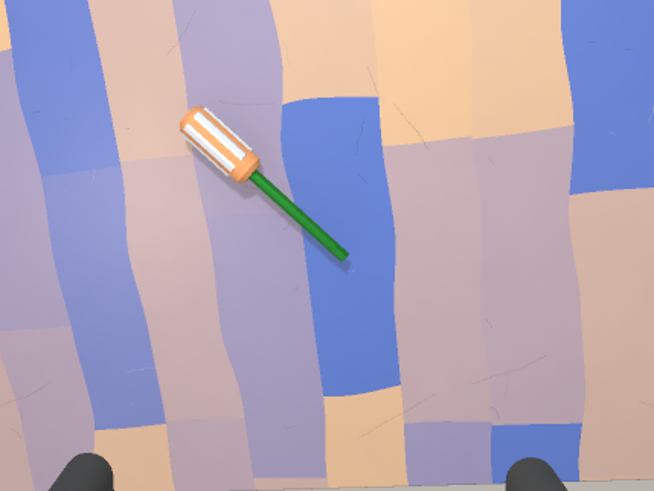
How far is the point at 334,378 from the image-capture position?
1.455ft

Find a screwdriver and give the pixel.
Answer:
(246, 166)

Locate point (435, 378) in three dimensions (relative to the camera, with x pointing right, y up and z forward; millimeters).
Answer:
(71, -88, 437)

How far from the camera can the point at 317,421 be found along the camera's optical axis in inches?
17.81

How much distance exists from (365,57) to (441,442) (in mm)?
258

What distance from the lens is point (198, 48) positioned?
15.68 inches

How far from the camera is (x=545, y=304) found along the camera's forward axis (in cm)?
41.8

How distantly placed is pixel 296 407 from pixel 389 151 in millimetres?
186

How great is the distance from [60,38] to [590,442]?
43.0 centimetres

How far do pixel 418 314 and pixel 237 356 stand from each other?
12.6cm

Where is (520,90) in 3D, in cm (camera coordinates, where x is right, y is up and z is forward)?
(11.4, 9.1, 38.8)

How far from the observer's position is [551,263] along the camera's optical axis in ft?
1.348

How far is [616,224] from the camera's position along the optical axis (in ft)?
1.318

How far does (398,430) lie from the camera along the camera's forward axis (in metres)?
0.448

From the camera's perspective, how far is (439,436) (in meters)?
0.446
